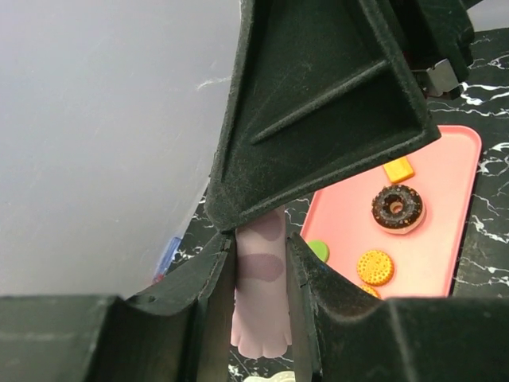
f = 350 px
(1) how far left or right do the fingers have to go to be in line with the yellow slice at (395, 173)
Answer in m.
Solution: Right 0.194m
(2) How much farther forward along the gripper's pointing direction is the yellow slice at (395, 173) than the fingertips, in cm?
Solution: 26.8cm
